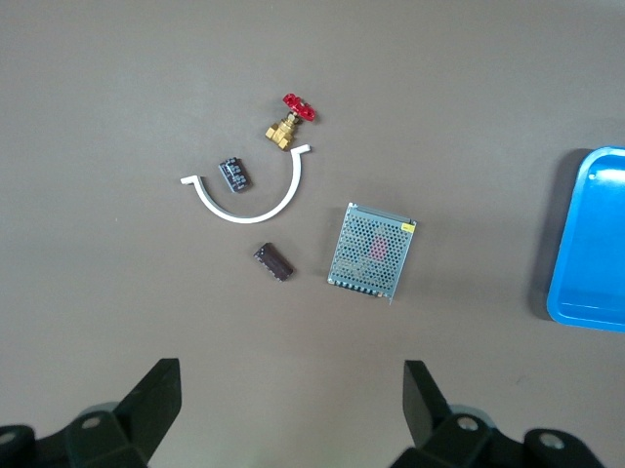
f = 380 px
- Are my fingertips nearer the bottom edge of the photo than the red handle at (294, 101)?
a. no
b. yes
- b
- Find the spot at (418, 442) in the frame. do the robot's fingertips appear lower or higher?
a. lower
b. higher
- b
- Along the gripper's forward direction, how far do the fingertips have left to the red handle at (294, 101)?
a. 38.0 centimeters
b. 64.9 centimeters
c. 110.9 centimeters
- a
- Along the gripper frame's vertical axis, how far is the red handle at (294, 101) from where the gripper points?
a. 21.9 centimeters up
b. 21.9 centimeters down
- a
